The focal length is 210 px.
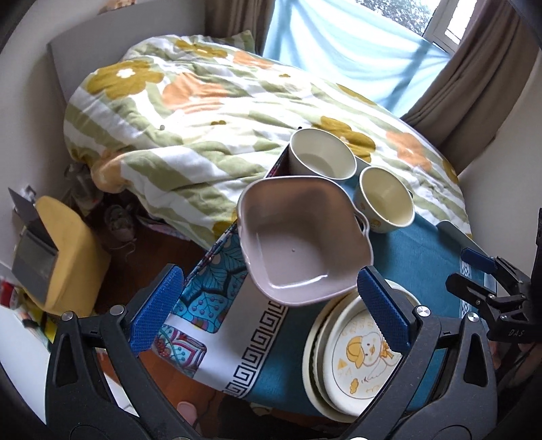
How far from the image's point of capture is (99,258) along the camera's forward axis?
0.597m

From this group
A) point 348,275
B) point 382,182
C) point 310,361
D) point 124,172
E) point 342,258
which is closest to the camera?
point 310,361

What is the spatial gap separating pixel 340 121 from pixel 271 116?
0.995 feet

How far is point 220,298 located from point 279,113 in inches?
26.48

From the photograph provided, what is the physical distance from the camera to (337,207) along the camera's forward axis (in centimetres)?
26.7

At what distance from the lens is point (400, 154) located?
0.787 m

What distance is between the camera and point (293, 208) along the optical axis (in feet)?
0.927

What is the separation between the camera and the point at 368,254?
0.221m

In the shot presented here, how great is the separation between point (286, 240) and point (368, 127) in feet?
2.654

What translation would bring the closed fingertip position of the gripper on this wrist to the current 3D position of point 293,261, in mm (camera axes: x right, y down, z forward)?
(29, 34, 129)

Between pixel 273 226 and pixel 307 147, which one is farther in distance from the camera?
pixel 307 147

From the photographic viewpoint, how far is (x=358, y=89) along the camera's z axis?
118.0cm

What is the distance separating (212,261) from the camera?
231mm

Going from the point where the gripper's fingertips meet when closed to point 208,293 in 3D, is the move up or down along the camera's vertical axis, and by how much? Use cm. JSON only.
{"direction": "down", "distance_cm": 6.4}

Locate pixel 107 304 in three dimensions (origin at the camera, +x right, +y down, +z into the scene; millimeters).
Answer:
(-776, 459, 675)

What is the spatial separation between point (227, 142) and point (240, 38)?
1.093 metres

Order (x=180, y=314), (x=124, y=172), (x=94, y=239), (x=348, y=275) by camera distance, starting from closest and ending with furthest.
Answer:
(x=180, y=314) → (x=348, y=275) → (x=124, y=172) → (x=94, y=239)

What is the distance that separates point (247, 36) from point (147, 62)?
79.2 cm

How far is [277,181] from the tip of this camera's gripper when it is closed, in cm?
13.3

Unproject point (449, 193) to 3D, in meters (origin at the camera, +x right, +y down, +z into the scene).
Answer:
(0.900, -0.073, 0.770)

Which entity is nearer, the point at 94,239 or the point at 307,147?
the point at 307,147

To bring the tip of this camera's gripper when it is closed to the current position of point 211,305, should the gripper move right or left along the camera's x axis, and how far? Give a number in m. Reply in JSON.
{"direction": "left", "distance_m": 0.067}

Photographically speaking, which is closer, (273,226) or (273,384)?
(273,384)

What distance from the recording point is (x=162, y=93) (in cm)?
60.1

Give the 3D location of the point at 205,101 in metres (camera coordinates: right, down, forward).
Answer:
(-0.250, -0.404, 0.691)

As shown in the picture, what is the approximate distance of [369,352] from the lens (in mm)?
189

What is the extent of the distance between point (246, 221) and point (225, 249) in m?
0.044
